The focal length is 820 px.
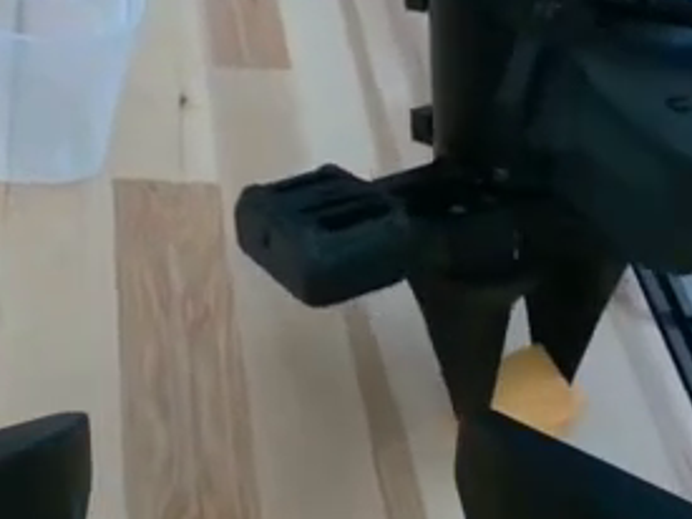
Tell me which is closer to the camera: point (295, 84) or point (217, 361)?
point (217, 361)

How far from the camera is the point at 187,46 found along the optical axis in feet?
1.304

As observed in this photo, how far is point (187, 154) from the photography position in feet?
1.166

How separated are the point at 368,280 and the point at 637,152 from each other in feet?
0.227

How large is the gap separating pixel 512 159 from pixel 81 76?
152 mm

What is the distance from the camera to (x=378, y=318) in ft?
1.094

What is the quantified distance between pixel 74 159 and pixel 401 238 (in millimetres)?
163

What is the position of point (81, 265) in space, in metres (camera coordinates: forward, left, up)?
(0.304, 0.102, -0.002)

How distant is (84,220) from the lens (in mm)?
317

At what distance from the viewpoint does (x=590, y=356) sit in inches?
14.03

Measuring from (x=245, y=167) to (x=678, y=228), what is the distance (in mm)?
202

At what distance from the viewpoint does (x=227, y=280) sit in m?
0.322

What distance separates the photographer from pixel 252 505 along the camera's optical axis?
269 millimetres

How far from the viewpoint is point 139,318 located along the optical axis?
29.9cm

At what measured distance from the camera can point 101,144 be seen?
321 millimetres

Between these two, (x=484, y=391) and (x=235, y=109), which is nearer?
(x=484, y=391)

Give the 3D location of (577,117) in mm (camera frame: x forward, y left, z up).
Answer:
(215, -55, 34)

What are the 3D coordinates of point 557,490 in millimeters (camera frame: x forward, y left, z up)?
(84, -20, -23)

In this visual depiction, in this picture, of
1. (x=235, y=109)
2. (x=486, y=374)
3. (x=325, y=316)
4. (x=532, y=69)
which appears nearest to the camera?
(x=532, y=69)

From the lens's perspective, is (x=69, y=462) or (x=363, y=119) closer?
(x=69, y=462)

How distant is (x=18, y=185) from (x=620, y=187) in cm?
22.6

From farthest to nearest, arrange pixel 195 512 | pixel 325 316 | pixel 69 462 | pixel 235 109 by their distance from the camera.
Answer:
pixel 235 109
pixel 325 316
pixel 195 512
pixel 69 462

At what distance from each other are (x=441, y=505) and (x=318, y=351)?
0.234 ft
